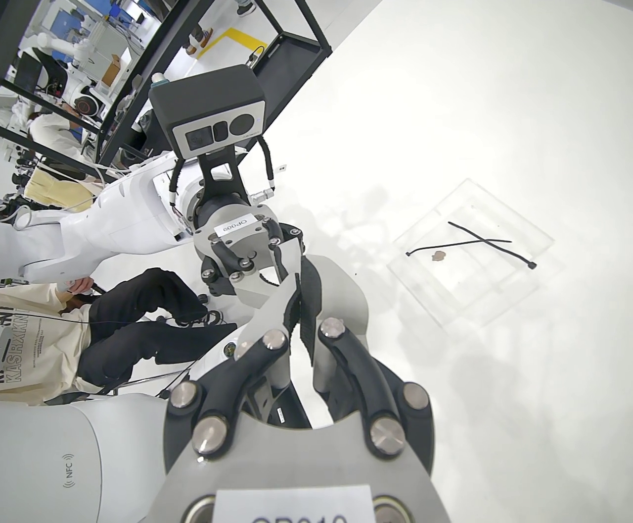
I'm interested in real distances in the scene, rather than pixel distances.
Operator: Straight-line distance, the point at <461, 48> to the point at <63, 199>?
Robot: Estimated: 209.6 cm.
Operator: Quick one: depth of the point at <461, 48>?
Robot: Around 30.1 cm.
Operator: Estimate depth: the point at <123, 235>.
Robot: I'd estimate 32.3 cm.
Operator: distance camera the point at <371, 318>
Robot: Roughly 27.7 cm from the viewpoint.
Operator: Compute the norm of the vector from the point at <123, 235> to the point at <534, 55>.
Robot: My estimate is 57.2 cm.
Operator: Which of the point at <336, 109> and the point at <63, 199> is at the front, depth-wise?
Robot: The nearer one is the point at <336, 109>.
